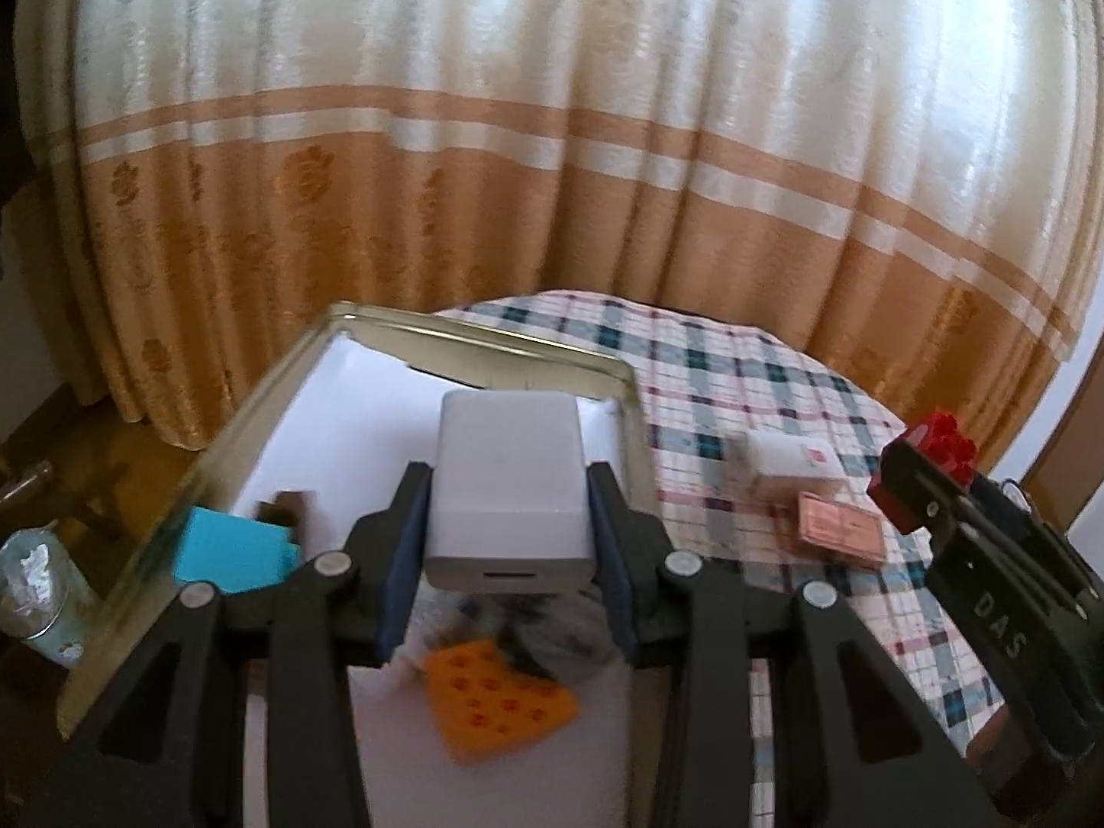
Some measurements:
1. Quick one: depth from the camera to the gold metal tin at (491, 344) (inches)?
Its depth is about 11.7 in.
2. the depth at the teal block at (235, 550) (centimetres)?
Its depth is about 13.1 cm.
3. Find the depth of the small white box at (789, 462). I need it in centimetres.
It's about 25.7 cm away.
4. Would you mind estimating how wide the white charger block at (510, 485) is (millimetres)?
I'd estimate 36 mm.
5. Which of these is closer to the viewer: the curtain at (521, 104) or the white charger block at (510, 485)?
The nearer one is the white charger block.
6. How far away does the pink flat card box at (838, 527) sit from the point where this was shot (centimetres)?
22.2 cm, roughly.
